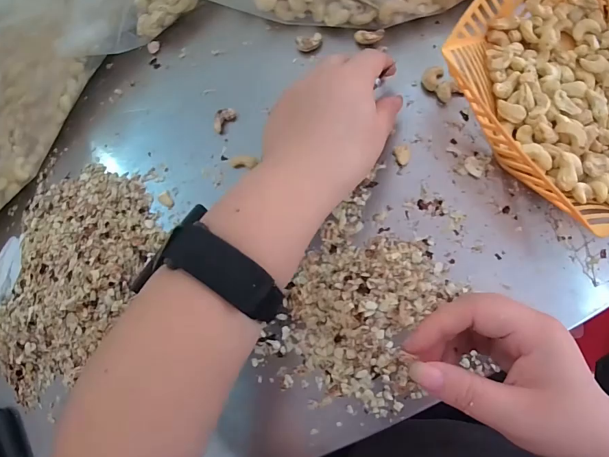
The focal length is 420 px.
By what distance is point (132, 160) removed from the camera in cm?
35.6

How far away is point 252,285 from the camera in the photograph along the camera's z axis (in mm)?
196

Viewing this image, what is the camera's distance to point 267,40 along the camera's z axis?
353mm

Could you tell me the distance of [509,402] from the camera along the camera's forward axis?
16.5cm

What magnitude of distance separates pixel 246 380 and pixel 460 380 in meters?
0.171

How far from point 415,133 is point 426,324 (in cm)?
16.6

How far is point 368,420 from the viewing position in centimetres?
27.0

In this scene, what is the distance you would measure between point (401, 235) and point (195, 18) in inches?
11.76

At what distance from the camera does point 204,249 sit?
0.201m

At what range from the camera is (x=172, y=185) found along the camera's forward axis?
0.339 metres

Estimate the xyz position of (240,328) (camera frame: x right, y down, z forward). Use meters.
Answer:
(-0.032, 0.048, 0.201)

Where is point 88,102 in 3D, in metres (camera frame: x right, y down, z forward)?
(-0.230, -0.133, 0.386)

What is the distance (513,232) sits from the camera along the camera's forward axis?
27.6 cm

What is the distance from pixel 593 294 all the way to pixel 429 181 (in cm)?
15.1

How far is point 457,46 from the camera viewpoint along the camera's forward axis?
26.0 cm

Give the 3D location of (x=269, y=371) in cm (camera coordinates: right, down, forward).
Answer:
(-2.7, 10.1, 29.1)
